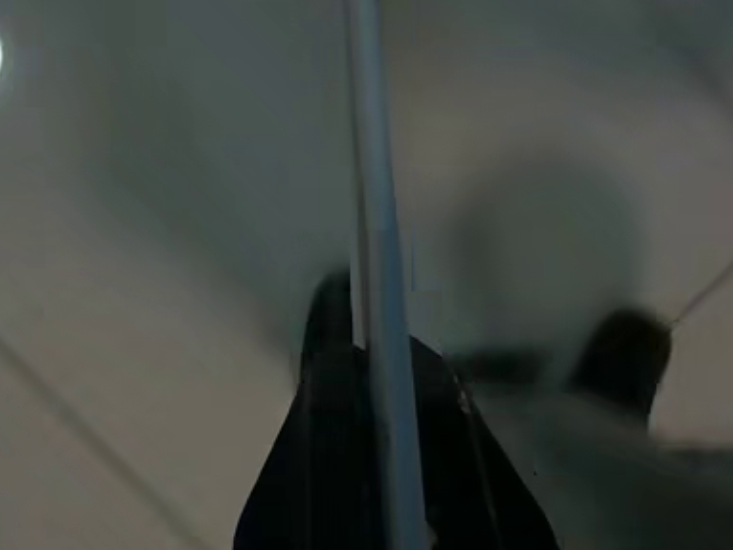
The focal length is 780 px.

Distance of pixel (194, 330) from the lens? It's 64.4 centimetres away.
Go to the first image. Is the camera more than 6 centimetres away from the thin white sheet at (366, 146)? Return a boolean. true
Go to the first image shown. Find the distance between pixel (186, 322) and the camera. Somewhere near 64.3 centimetres.
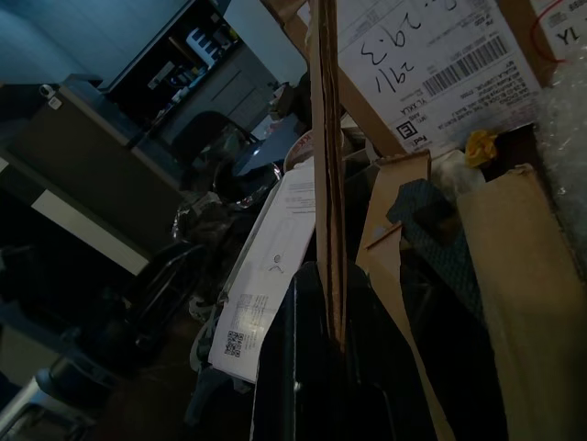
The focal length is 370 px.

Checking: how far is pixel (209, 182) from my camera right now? Roughly 50.0 centimetres from the viewpoint.
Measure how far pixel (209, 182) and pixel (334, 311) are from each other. About 44.6 centimetres, straight-line.
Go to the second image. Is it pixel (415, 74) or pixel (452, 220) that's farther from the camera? That's pixel (415, 74).
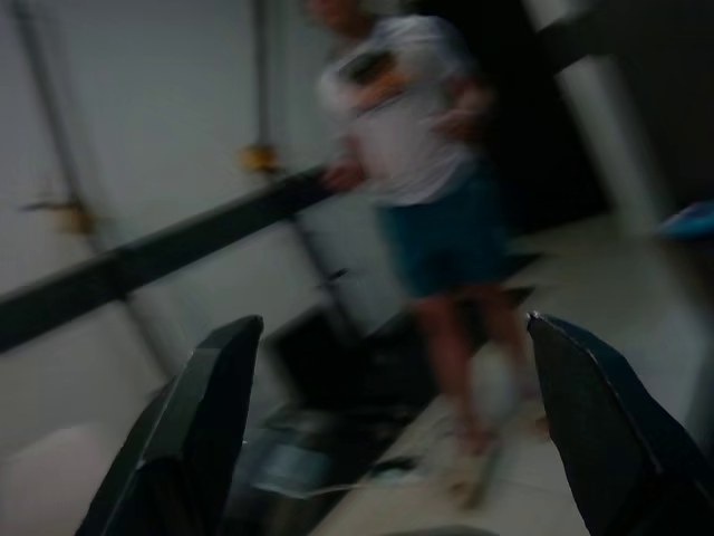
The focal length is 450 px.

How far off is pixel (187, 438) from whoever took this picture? Roughly 7.0 centimetres.
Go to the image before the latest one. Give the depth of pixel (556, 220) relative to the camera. 15.3 centimetres or so.
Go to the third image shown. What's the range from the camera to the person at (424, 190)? Looks like 114.5 centimetres.
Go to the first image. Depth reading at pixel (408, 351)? Its depth is about 8.3 centimetres.
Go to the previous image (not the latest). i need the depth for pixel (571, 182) It's 14.9 centimetres away.
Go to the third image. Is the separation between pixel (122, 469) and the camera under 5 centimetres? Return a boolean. false
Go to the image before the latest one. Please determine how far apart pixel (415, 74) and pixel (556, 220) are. Somewhere around 15.3 centimetres.
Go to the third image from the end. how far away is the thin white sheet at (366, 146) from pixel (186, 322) It comes to 57.6 centimetres.
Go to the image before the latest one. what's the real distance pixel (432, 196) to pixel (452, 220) Just about 1.9 centimetres.
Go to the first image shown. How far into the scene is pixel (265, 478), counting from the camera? Pixel (265, 478) sits about 7.7 centimetres away.
